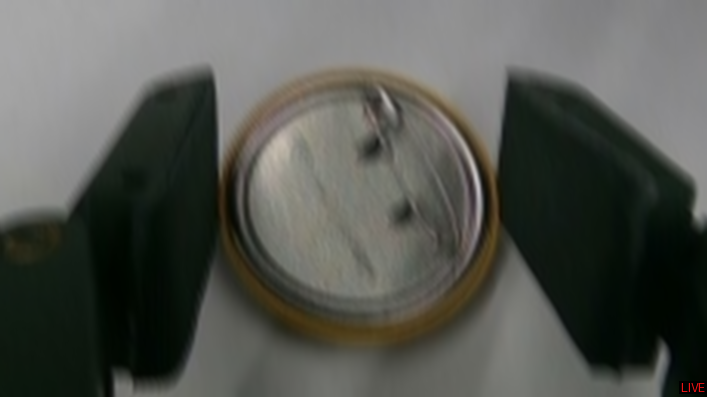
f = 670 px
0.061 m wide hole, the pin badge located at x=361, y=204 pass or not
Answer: Yes.
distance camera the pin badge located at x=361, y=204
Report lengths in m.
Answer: Approx. 0.105 m.
